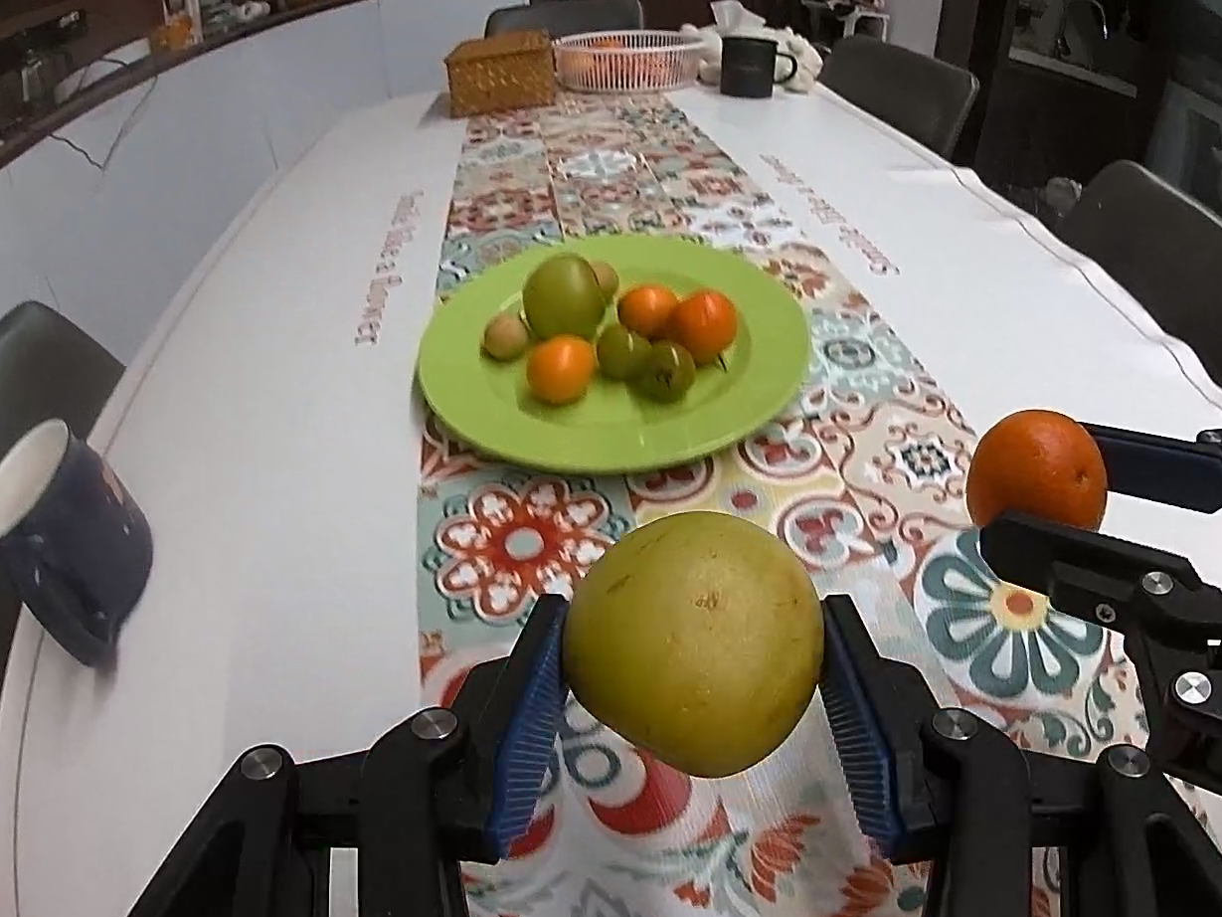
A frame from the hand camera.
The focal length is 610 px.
With x set to the black mug's center column, would img[:, :x] contain the green apple's center?
(a) no (b) yes

b

Suppose you list the objects from nearest to farthest relative to the camera. Is the black mug listed earlier than the green apple?
(a) yes (b) no

b

If a depth image from this camera shows near things brighter, would the large yellow-green pomelo-like fruit at (694, 642) appear brighter than the black mug?
(a) no (b) yes

b

Is it false or true that the green apple lies on the side of the black mug opposite the right?
(a) false (b) true

b

